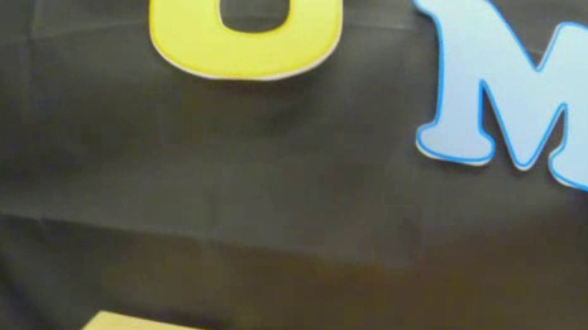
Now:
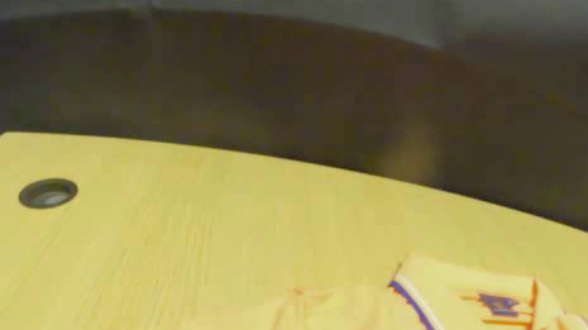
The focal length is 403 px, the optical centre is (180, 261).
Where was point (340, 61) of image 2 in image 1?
[338, 276]
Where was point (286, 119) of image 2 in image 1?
[300, 316]
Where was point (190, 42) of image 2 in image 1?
[236, 264]
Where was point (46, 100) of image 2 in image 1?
[133, 292]
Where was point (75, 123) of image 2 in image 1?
[154, 310]
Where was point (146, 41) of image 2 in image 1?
[206, 260]
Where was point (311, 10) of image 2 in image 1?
[319, 240]
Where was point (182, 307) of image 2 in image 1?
out of view
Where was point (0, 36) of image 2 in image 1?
[99, 239]
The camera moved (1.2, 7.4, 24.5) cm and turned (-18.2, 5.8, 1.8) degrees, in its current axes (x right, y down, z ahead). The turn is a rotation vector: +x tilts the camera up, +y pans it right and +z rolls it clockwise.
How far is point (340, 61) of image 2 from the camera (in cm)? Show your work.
Same point in image 1: (338, 276)
Lens distortion: too large to triangulate
Estimated depth ≈ 37.2 cm
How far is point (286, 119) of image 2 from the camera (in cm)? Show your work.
Same point in image 1: (300, 316)
Lens distortion: too large to triangulate
Estimated depth ≈ 43.1 cm
